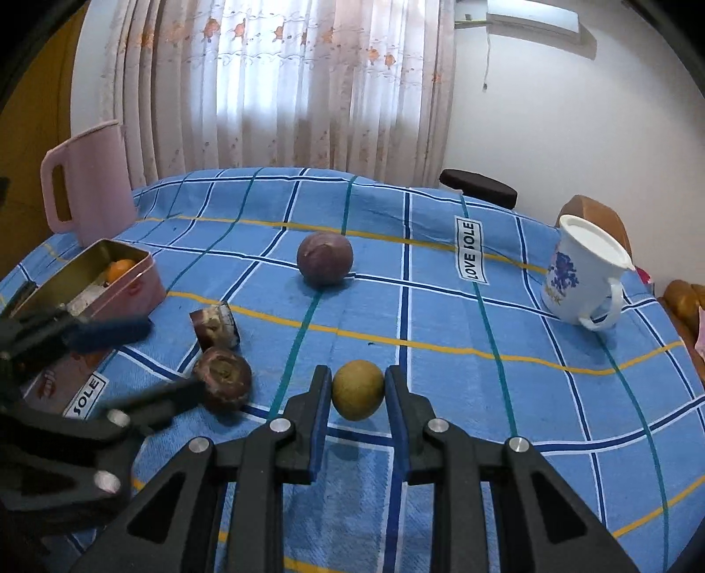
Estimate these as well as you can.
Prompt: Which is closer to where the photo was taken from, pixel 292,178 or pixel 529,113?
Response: Pixel 292,178.

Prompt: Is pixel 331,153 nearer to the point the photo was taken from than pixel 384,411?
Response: No.

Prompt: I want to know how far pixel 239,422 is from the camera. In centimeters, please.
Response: About 13.9 centimetres.

